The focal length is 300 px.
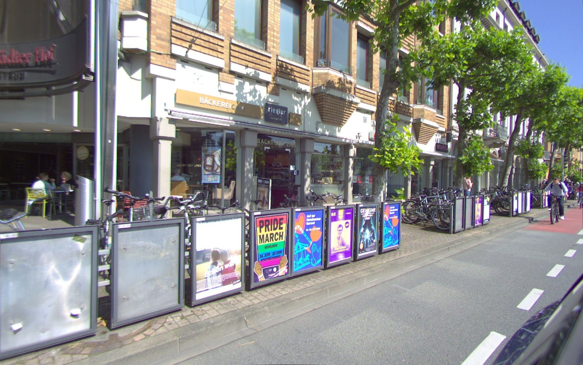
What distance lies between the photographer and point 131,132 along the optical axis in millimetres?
8493

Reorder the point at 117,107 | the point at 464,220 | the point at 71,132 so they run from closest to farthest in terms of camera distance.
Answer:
the point at 117,107, the point at 464,220, the point at 71,132

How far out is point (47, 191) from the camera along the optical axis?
28.5 feet

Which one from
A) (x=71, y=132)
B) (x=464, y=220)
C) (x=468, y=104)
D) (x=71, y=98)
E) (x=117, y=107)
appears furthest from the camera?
(x=468, y=104)

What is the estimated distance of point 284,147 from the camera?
12543mm

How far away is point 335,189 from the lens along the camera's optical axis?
12.1 meters

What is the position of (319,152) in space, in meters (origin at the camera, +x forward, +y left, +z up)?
(11.38, -1.20, 0.96)

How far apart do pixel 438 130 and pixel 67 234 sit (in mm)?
18069

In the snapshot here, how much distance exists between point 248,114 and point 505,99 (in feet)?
43.1

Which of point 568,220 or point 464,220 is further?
point 568,220

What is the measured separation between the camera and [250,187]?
359 inches

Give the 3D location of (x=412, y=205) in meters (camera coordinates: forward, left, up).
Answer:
(9.56, -3.95, -0.81)

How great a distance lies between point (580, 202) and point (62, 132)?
31.0 meters

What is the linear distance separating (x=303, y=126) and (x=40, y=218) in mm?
8385

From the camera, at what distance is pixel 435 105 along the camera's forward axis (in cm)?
1639

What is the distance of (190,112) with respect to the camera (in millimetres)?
7676

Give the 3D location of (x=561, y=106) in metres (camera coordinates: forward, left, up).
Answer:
(14.35, -13.04, 3.32)

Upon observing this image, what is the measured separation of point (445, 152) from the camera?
18458 mm

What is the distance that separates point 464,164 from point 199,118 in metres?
10.1

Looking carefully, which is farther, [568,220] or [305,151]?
[568,220]

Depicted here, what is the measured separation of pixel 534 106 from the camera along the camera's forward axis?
50.4 feet

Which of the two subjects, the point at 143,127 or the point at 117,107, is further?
the point at 143,127

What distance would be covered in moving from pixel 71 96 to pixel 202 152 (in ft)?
14.0
